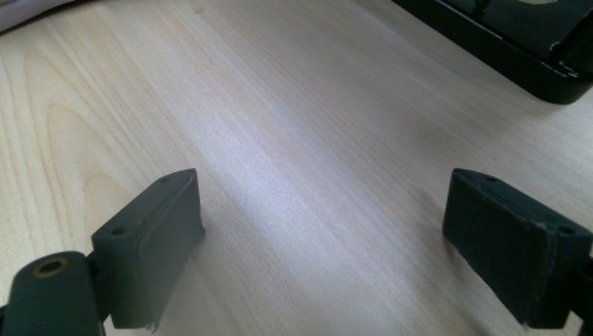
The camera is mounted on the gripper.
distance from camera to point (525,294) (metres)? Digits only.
0.06

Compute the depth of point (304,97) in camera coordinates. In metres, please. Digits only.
0.13

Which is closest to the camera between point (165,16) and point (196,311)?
point (196,311)

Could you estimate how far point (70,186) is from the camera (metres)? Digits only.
0.11

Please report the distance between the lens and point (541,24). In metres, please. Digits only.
0.13

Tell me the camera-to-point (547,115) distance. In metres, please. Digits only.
0.12

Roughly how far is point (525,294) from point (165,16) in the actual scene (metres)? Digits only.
0.18

